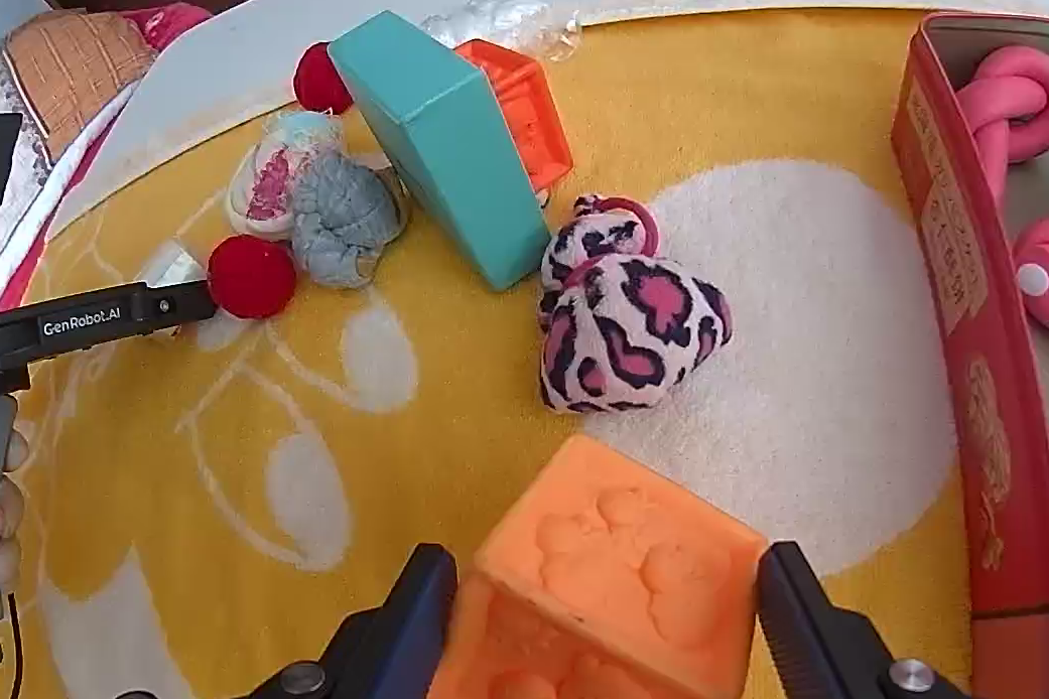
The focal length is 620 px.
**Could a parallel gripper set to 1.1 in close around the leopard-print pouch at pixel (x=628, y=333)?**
No

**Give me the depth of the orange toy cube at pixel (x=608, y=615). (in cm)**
10.6 cm

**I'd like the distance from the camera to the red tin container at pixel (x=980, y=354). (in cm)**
15.4 cm

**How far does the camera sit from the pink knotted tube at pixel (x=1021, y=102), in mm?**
175 mm

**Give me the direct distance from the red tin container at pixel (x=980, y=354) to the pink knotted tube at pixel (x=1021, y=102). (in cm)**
11.3 cm

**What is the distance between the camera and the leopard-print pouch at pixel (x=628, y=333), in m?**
0.171 m

